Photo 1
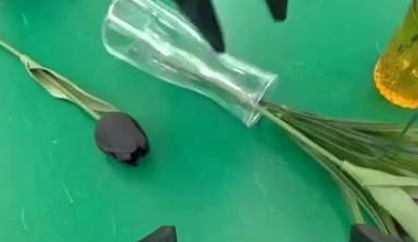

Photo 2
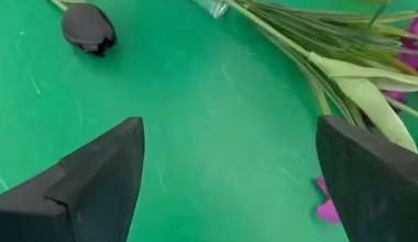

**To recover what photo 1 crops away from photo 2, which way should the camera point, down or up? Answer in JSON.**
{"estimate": "down"}

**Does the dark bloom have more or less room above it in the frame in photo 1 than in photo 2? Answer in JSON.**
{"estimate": "more"}

